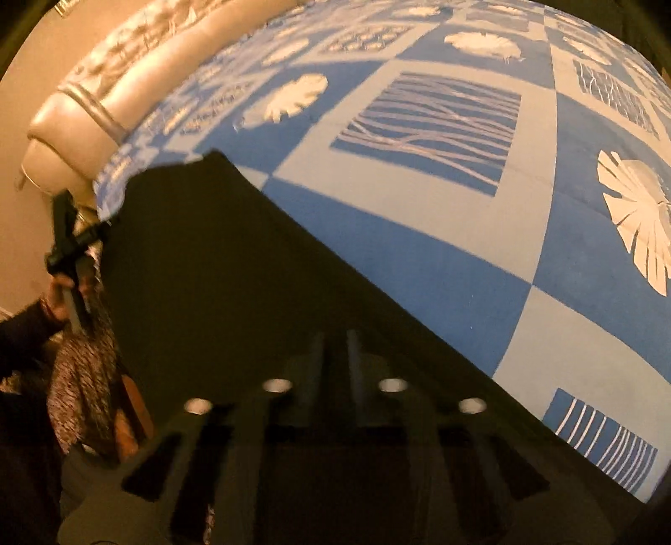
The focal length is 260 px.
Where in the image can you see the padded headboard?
(84, 113)

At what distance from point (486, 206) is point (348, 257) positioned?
0.316 ft

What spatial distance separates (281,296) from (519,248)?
14.7 centimetres

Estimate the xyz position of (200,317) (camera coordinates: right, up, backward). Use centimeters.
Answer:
(-9.6, -3.2, -16.3)

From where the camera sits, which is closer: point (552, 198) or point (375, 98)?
point (552, 198)

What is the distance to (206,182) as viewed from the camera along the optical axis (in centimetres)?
24.2

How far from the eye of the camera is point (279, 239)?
0.578ft

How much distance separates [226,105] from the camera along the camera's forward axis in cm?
37.6

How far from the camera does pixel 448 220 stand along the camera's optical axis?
0.486 ft

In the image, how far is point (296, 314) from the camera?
0.147m

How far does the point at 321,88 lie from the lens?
274 millimetres

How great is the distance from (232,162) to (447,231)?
0.799 feet

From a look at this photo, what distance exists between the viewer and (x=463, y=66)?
0.212 meters

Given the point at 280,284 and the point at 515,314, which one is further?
the point at 280,284

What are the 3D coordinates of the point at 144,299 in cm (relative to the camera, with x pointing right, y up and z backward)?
(-17.6, -2.6, -18.8)

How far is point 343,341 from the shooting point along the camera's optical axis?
0.130 metres

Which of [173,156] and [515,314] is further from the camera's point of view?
[173,156]
